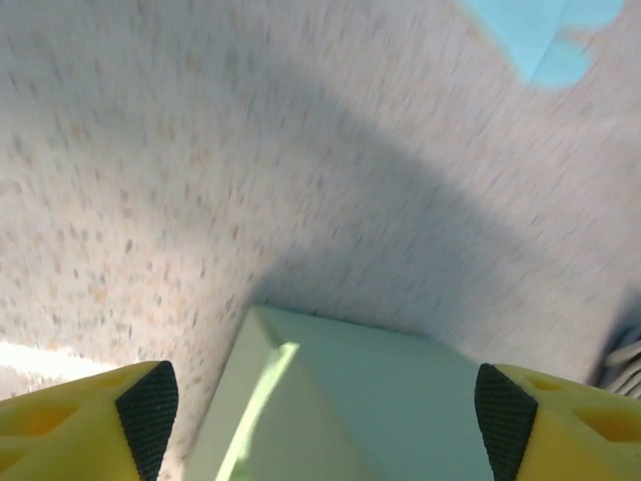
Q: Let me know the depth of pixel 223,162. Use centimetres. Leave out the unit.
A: 18.1
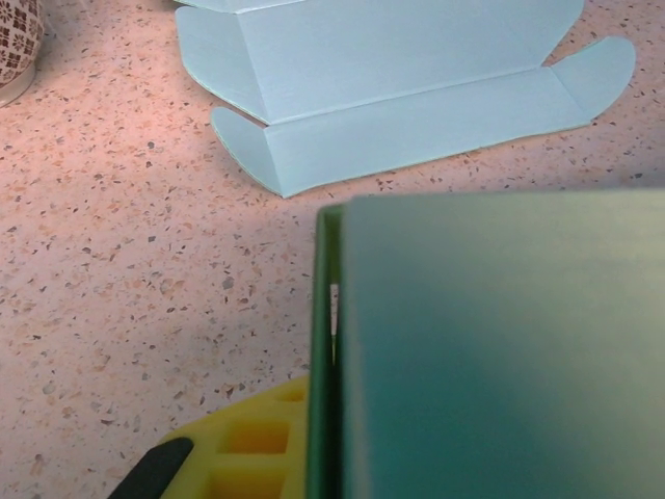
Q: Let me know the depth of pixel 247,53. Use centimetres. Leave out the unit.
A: 21.6
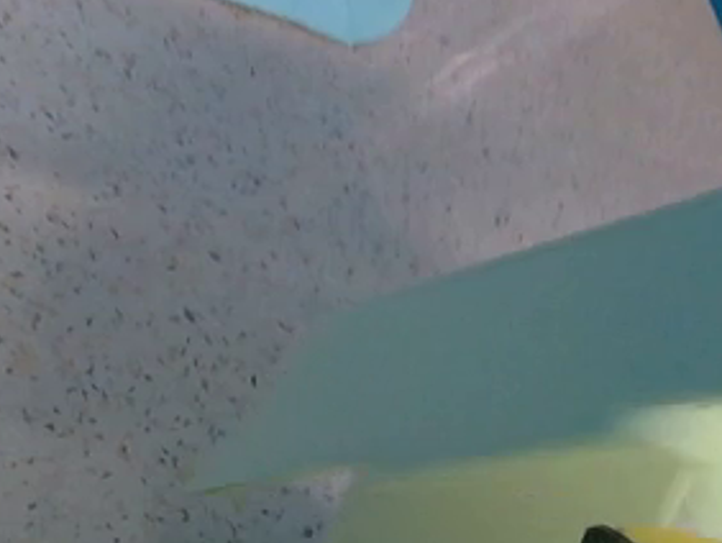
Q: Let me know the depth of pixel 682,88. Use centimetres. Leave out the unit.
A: 70.2
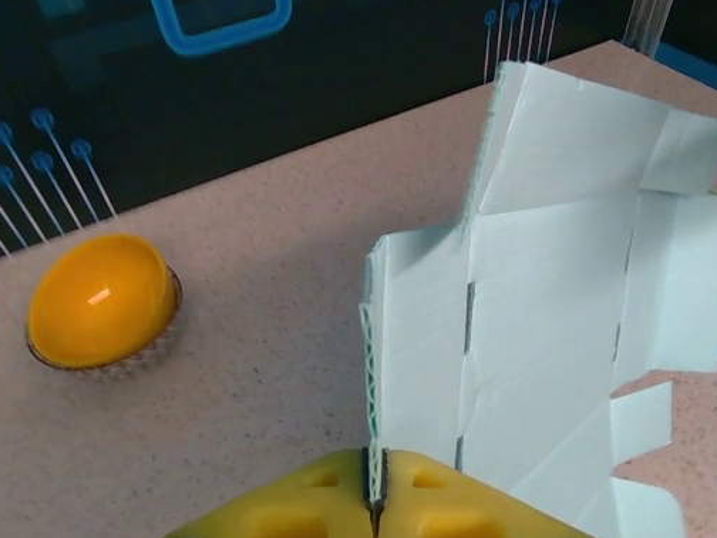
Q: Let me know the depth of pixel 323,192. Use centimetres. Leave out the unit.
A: 60.9
